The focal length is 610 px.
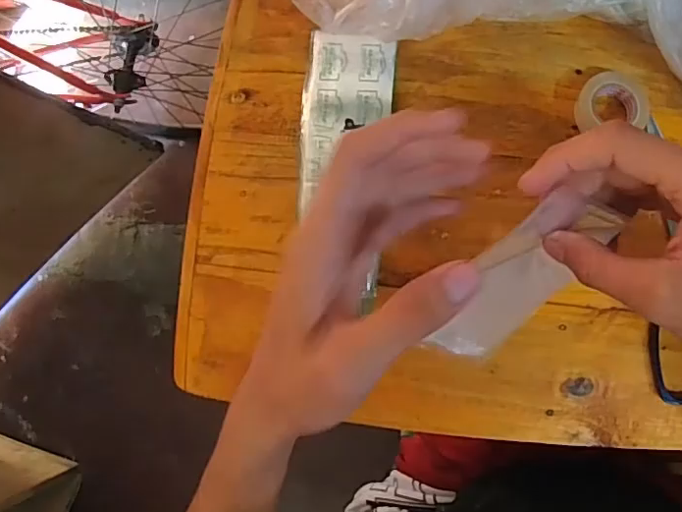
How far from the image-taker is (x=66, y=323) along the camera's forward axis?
3.929ft

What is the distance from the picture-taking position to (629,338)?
0.334 m

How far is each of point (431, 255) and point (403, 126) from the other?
13.4 centimetres

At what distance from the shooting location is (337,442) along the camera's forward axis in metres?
1.195

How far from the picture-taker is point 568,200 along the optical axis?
0.268m

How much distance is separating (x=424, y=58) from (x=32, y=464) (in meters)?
1.181

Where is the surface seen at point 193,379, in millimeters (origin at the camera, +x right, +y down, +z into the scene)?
(-100, 81, 389)

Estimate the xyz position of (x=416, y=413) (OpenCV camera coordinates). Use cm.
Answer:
(4.5, 9.8, 36.4)

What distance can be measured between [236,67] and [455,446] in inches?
13.03

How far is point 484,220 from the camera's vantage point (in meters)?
0.355

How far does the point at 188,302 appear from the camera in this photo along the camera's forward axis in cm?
39.0

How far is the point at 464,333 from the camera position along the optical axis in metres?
0.351

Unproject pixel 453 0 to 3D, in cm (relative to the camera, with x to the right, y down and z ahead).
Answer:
(5.9, -14.5, 31.6)

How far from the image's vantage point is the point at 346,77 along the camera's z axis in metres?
0.365

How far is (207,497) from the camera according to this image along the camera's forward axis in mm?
302

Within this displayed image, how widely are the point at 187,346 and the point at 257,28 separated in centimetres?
21.6
